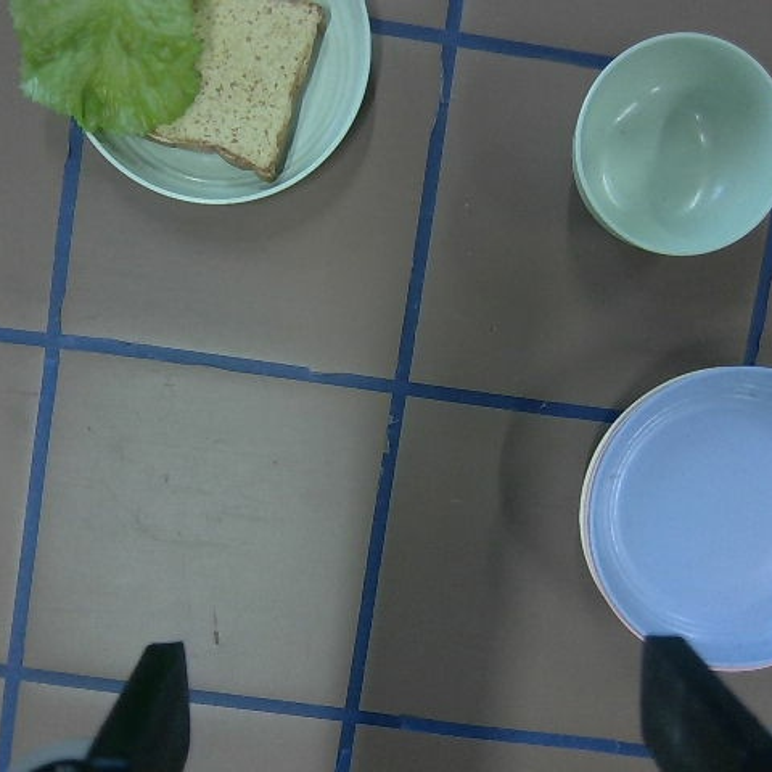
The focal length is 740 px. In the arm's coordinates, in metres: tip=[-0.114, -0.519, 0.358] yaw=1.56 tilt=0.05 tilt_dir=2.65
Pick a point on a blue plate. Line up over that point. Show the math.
Blue plate: at (721, 521)
Where the gripper would land: (358, 436)
Offset right in the image ≈ 0.255 m
Offset up in the image ≈ -0.064 m
Image right, in the arm's axes = (cos(yaw), sin(yaw)) = (cos(1.56), sin(1.56)) = (0.011, 1.000)
Image up, in the arm's axes = (-sin(yaw), cos(yaw)) = (-1.000, 0.011)
Move = offset right * image right + offset up * image up = 0.255 * (0.011, 1.000) + (-0.064) * (-1.000, 0.011) = (0.067, 0.254) m
Target = tip + move = (-0.114, -0.519) + (0.067, 0.254) = (-0.047, -0.265) m
Distance to move = sqrt(0.067^2 + 0.254^2) = 0.263 m
Lined up before moving (within 0.02 m)? 0.263 >= 0.02, so no
